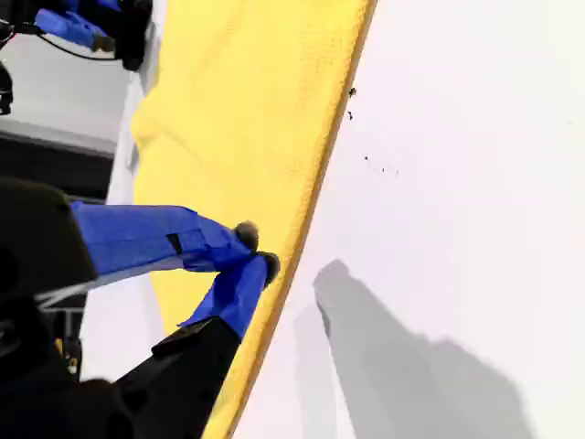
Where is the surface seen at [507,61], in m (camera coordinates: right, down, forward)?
(0.052, -0.039, 0.103)

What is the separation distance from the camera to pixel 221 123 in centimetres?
24.7

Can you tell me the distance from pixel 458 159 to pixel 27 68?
1.539m

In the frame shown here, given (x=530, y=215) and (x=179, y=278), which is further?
(x=179, y=278)

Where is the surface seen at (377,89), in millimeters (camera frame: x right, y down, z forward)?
(27, -44, 139)

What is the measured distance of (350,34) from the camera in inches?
5.92

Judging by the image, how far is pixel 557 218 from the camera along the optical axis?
90 millimetres

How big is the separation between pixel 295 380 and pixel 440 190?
0.093 metres

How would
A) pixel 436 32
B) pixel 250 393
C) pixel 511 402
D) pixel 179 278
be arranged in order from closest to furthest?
pixel 511 402, pixel 436 32, pixel 250 393, pixel 179 278

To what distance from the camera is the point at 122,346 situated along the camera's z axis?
1.327ft

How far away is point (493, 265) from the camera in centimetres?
10.0

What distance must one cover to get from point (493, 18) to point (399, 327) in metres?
0.087

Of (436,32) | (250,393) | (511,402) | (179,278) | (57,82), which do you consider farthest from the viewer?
(57,82)

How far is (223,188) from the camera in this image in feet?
0.764

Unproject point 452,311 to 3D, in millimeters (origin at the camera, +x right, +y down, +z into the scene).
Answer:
(41, 24, 108)

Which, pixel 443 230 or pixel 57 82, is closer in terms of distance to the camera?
pixel 443 230

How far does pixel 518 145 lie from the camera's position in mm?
98

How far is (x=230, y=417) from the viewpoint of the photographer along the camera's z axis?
19.8cm

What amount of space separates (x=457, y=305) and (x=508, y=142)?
0.139ft

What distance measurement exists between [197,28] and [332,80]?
7.74 inches

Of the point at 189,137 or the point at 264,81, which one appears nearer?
the point at 264,81

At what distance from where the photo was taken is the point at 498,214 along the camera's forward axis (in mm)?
100

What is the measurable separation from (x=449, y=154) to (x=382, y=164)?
24 mm
